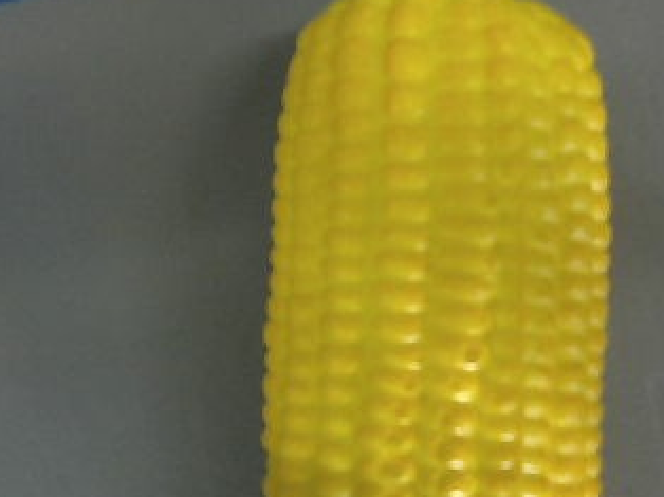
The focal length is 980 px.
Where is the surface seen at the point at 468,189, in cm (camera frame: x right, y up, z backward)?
(1.9, 0.8, -13.4)

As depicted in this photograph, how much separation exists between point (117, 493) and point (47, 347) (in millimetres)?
30

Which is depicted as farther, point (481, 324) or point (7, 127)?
point (7, 127)

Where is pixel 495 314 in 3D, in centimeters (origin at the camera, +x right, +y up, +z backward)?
(2.2, -0.9, -13.3)

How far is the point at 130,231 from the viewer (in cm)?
18.3

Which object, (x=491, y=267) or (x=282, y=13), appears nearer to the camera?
(x=491, y=267)

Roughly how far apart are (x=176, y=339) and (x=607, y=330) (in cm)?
7.8

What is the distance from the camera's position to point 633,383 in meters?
0.172

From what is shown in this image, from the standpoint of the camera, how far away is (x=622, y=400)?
17.2cm

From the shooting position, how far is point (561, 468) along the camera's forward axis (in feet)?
0.443

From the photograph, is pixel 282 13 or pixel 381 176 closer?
pixel 381 176

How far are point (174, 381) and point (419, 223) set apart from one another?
6.7cm

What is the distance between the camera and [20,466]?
18.0cm

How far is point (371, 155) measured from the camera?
13.7cm

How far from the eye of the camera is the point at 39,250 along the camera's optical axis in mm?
184

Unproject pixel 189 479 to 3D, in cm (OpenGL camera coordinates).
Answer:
(-2.6, -4.2, -17.7)

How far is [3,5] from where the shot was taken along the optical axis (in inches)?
7.46

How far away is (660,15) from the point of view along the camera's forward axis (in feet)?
0.584

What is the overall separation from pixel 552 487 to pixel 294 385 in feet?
0.127
